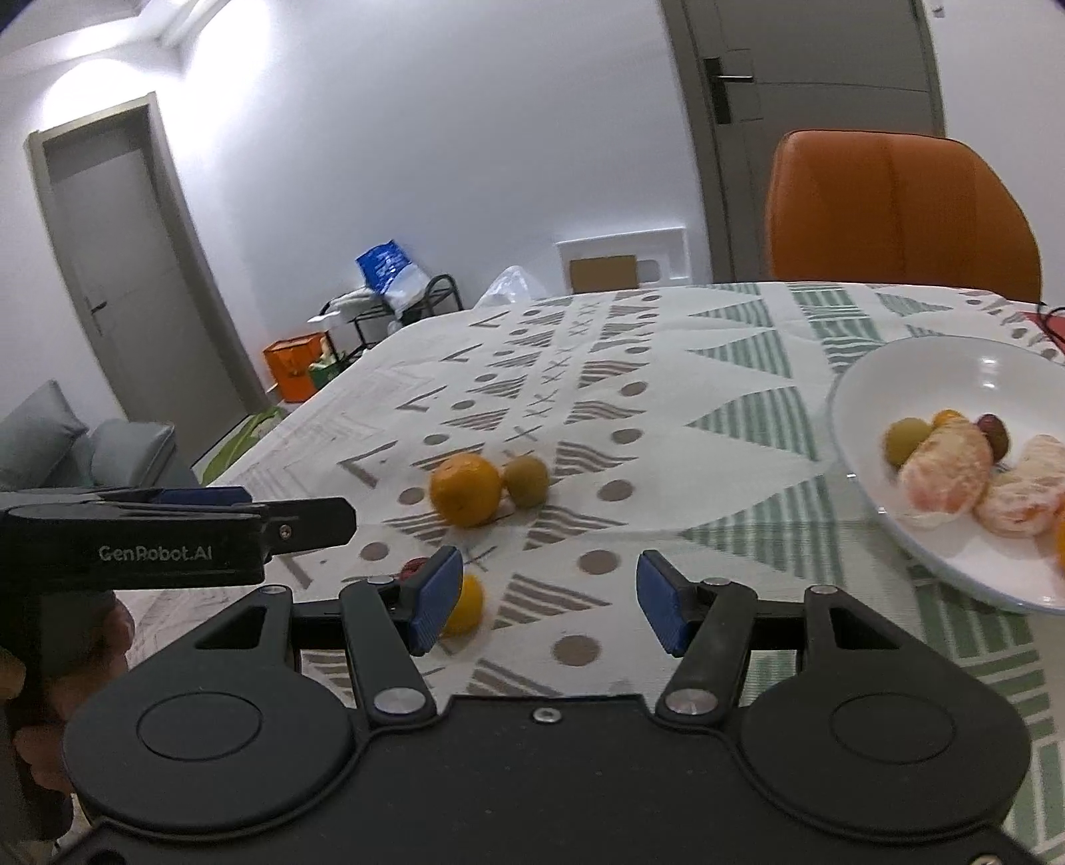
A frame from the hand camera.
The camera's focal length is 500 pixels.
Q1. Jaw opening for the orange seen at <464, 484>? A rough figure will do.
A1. 4 cm

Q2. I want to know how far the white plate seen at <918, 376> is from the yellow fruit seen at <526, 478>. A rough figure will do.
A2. 23 cm

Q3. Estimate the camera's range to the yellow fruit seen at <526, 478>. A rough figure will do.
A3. 26 cm

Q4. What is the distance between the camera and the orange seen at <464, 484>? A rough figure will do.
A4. 25 cm

